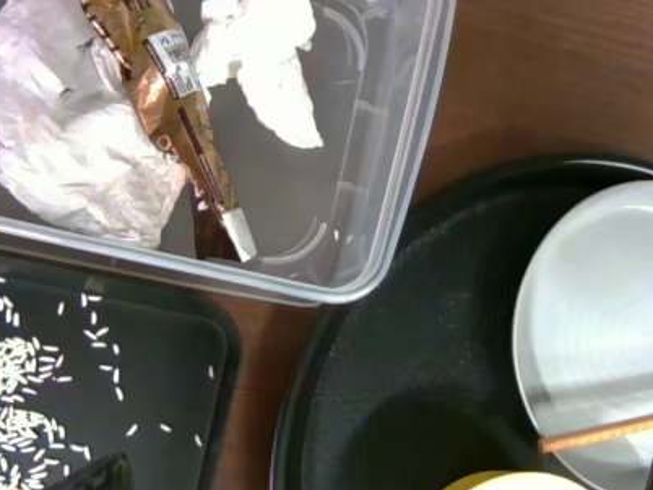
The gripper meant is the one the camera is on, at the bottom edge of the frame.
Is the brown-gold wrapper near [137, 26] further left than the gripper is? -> yes
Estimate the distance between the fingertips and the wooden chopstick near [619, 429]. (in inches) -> 10 inches
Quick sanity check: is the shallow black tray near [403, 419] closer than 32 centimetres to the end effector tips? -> yes
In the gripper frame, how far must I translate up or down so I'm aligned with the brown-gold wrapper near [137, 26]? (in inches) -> 3 inches up
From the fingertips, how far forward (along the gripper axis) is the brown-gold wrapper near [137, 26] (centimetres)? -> 19 centimetres
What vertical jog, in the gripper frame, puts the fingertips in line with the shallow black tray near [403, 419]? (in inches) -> 5 inches down
